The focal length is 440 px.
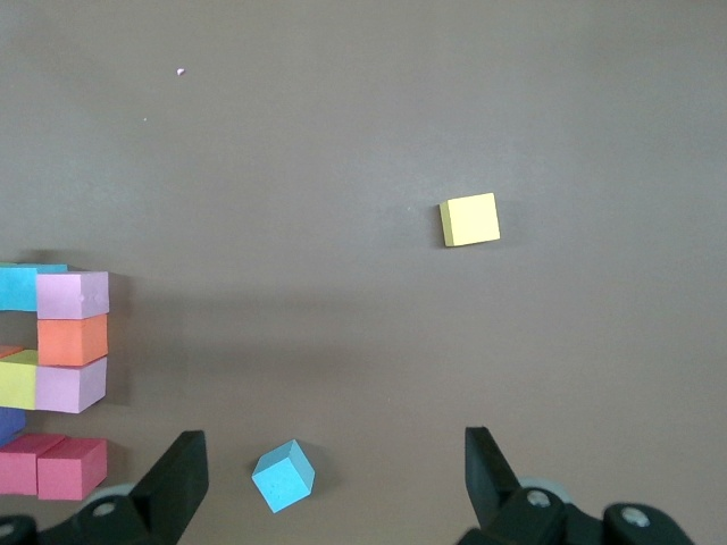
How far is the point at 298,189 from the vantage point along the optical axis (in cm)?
61.3

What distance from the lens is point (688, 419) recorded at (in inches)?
24.91

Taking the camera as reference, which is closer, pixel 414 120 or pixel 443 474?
pixel 414 120

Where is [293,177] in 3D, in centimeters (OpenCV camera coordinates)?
(-10.1, -13.5, 61.2)

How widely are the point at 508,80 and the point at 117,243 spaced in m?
0.59

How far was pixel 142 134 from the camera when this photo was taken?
24.03 inches

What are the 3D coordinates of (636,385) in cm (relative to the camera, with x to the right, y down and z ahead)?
(39.1, 16.1, 62.9)

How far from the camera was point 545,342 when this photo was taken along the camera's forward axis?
62.6cm

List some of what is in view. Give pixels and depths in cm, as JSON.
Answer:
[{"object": "loose light blue block", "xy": [284, 475], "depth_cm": 59.0}]

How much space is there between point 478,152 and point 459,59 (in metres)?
0.13

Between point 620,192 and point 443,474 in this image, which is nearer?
point 620,192

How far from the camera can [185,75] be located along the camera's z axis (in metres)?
0.60

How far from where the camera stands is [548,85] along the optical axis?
59.5 centimetres

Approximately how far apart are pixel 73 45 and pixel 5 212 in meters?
0.26

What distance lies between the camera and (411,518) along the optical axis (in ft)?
2.14

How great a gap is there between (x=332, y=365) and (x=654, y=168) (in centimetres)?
52.8

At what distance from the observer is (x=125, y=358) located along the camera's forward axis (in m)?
0.64
